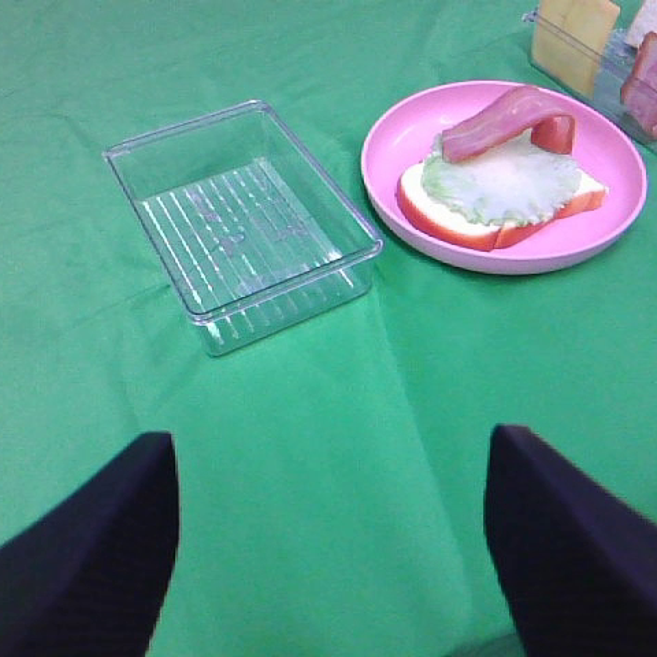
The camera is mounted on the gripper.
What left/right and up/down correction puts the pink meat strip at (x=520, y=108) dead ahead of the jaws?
right: 14.9 cm, up: 2.5 cm
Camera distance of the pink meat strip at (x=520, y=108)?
50.7 cm
